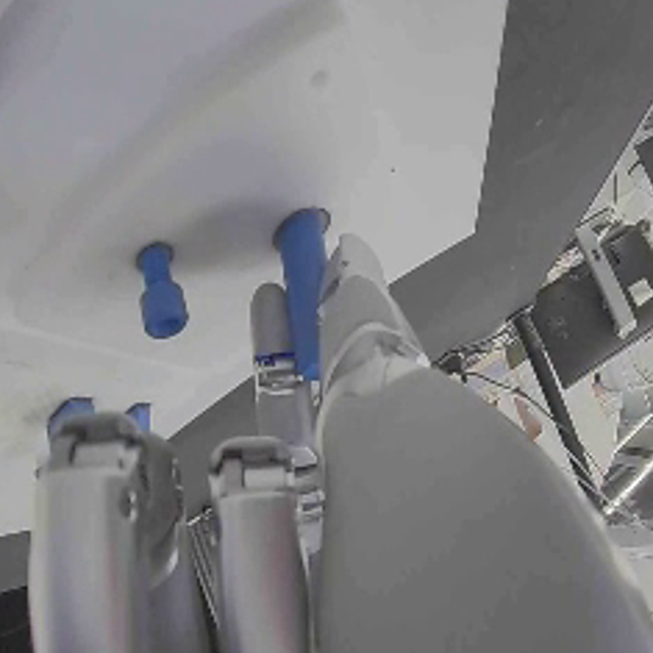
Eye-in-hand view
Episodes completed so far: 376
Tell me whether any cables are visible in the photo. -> Yes, on the right side
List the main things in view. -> Robot fingers, blue pegs, white panel, cables
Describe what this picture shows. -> A grey robotic hand has its fingers around one of several blue peg-like pieces on a white surface, with cables and equipment in the background.
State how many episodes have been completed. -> 376 episodes have been completed so far.
Q: distance between the spot at (198, 140) and the spot at (640, 329) (millimetres)? -> around 1402 mm
In this image, which is closer: the blue peg located at (295, 287) or the spot at (234, 395)? -> the blue peg located at (295, 287)
